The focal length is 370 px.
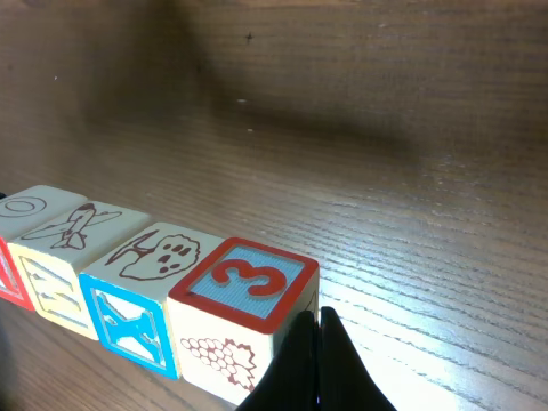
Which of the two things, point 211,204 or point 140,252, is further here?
point 211,204

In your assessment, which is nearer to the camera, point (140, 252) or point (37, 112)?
point (140, 252)

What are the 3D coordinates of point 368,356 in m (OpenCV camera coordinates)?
(0.049, 0.078, 0.187)

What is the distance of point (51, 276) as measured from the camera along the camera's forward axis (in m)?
0.119

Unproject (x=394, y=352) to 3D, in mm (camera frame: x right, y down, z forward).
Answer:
(60, 73, 180)

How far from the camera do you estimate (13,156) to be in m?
0.330

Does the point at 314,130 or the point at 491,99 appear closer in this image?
the point at 491,99

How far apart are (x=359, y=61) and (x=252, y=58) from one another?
0.062 metres

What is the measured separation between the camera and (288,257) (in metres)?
0.107

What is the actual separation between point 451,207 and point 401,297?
5.0 centimetres

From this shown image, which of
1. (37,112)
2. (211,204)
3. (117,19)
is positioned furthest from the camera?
(37,112)

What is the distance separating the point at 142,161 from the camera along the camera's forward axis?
0.255 metres

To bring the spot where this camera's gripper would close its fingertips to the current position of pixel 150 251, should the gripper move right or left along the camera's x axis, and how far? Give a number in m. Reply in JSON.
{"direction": "left", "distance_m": 0.046}

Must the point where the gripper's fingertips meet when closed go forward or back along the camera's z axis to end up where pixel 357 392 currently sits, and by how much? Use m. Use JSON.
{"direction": "back", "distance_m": 0.039}

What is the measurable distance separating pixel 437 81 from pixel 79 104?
248 mm

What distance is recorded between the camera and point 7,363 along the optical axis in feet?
1.185

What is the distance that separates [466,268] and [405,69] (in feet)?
0.315

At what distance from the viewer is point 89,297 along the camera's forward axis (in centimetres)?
11.2

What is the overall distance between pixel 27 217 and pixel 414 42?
0.172 metres

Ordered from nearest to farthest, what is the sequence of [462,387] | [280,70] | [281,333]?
[281,333] < [462,387] < [280,70]

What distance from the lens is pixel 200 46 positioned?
224 mm

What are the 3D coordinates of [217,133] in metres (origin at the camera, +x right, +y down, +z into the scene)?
(-0.033, -0.043, 0.223)

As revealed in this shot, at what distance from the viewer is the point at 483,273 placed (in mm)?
157

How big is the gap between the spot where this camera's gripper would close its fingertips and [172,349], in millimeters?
36

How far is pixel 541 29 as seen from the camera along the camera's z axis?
140 mm

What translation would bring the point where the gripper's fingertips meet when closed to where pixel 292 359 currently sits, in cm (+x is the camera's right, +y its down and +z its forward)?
(-0.5, -0.7, -2.8)

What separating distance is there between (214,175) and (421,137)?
4.77 inches
